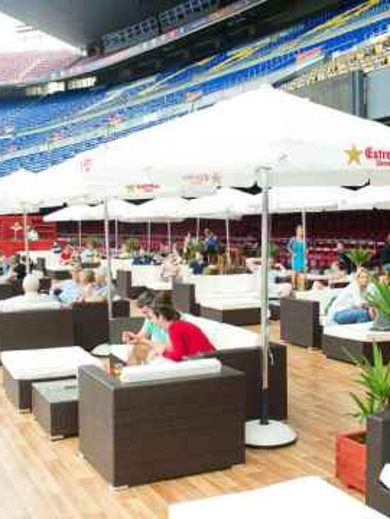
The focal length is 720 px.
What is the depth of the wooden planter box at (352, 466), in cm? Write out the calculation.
Endpoints: (361, 431), (361, 493)
Actual span ≈ 37.1 cm
Span in pixels = 493 - 431 = 62 px
Distance from the camera = focal length * actual span / span in pixels = 720 * 37.1 / 62 = 430.8 cm
